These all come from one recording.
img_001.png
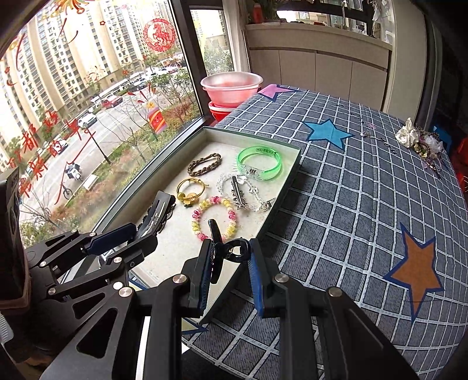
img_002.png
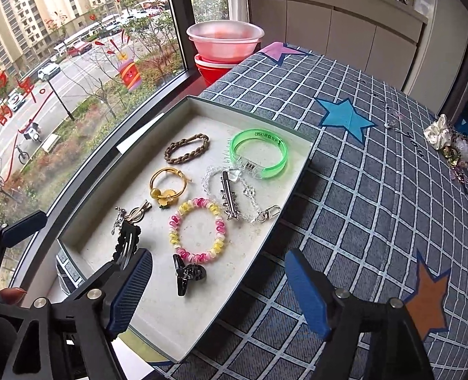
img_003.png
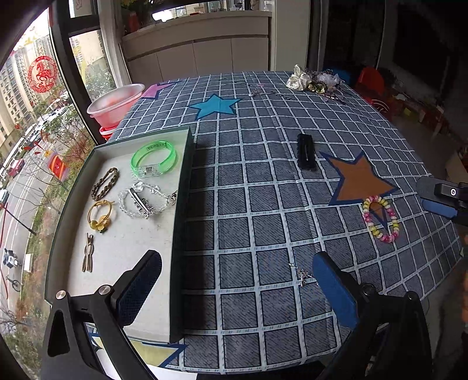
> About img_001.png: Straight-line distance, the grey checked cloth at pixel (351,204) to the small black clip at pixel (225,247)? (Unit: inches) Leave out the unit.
8.6
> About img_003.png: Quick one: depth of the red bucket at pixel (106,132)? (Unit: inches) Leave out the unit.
32.6
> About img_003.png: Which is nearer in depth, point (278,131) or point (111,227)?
point (111,227)
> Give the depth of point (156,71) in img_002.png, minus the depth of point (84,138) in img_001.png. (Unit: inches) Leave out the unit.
13.9
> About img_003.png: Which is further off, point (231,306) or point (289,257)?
point (289,257)
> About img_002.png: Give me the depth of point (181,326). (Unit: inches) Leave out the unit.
6.8
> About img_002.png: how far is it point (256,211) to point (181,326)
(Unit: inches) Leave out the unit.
5.9
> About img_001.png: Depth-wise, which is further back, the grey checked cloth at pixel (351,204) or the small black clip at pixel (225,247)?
grey checked cloth
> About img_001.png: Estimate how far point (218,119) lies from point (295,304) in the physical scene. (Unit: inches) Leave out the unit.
46.3
